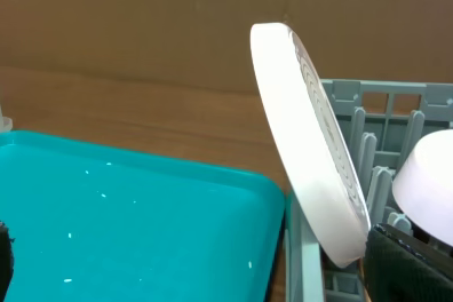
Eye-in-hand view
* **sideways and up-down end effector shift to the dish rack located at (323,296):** right by 6.3 centimetres, down by 8.0 centimetres
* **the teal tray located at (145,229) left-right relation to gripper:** left
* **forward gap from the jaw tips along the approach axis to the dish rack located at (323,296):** 4.7 centimetres
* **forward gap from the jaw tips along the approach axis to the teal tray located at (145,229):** 20.5 centimetres
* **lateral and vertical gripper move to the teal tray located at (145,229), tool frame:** left by 4.1 centimetres, down by 18.6 centimetres
